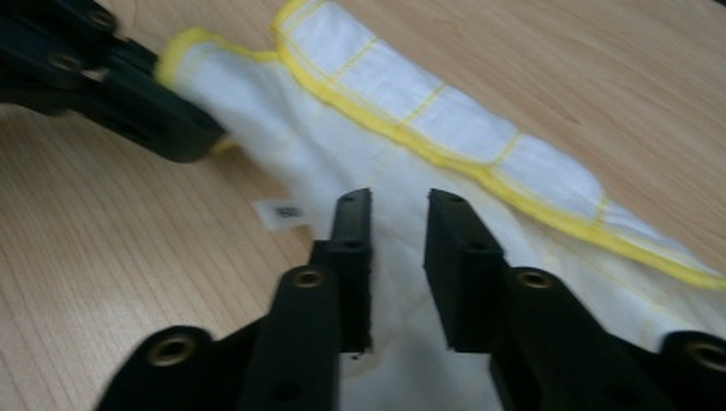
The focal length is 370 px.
- Estimate how far from the lens the spot at pixel (148, 235) is.
a: 16.1 cm
b: 8.0 cm
c: 3.9 cm
d: 1.9 cm
- a
- How far do you reckon the spot at pixel (646, 225) is from the spot at pixel (646, 107)?
a: 9.1 cm
b: 19.9 cm
c: 1.9 cm
d: 4.2 cm
- a
- Check whether the distance from the camera to the spot at pixel (618, 197) exceeds 30 cm.
a: Yes
b: No
- b
- If you stretched a string from the spot at pixel (312, 40) straight to the spot at pixel (618, 197), how long would it be?
a: 8.1 cm
b: 5.5 cm
c: 11.9 cm
d: 17.6 cm
- d
- Please tell me whether the spot at pixel (646, 225) or the spot at pixel (334, 300) is farther from the camera.
a: the spot at pixel (646, 225)
b: the spot at pixel (334, 300)
- a
- Does the spot at pixel (533, 33) or the spot at pixel (312, 40) sit farther from the camera?
a: the spot at pixel (312, 40)
b: the spot at pixel (533, 33)
- b
- The spot at pixel (646, 107) — depth?
a: 34.9 cm
b: 55.5 cm
c: 22.0 cm
d: 13.8 cm
- c
